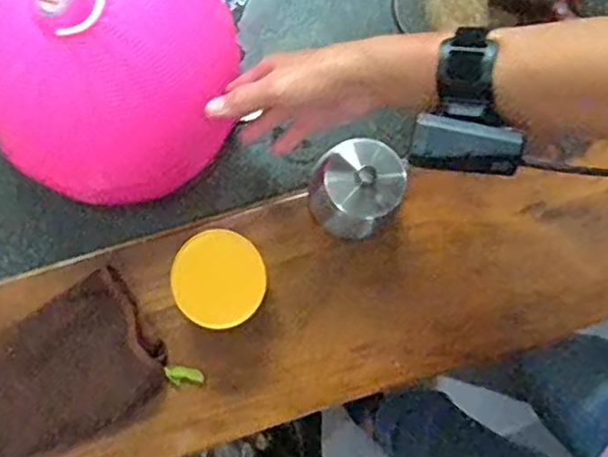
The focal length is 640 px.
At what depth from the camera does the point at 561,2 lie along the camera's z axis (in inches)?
25.76

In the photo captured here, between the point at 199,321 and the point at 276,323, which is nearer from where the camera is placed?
the point at 199,321

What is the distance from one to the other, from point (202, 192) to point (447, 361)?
284 mm

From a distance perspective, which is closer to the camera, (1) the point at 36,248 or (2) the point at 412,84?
(2) the point at 412,84

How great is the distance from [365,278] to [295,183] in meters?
0.115

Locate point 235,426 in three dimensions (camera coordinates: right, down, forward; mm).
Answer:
(-67, 178, 623)

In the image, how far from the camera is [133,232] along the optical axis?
642mm

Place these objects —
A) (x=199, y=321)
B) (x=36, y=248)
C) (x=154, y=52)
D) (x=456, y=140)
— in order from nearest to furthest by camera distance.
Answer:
(x=456, y=140) → (x=154, y=52) → (x=199, y=321) → (x=36, y=248)

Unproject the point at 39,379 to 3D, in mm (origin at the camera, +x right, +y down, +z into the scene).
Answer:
(-247, 139, 597)

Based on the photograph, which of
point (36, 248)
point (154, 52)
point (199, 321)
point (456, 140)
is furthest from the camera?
point (36, 248)

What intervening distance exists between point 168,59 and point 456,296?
360 mm

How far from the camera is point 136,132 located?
53.6 cm

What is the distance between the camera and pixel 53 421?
591 millimetres

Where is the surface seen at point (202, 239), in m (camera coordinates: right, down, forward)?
(-0.090, 0.009, 0.561)

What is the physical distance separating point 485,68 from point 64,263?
427mm

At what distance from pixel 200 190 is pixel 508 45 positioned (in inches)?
13.37

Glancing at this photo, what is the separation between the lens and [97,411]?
59.6 centimetres

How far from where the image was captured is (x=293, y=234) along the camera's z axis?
643 mm

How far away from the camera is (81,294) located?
2.008 feet

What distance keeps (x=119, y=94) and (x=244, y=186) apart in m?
0.187

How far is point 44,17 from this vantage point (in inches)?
17.76

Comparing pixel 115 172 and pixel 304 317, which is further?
pixel 304 317

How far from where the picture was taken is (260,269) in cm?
57.0
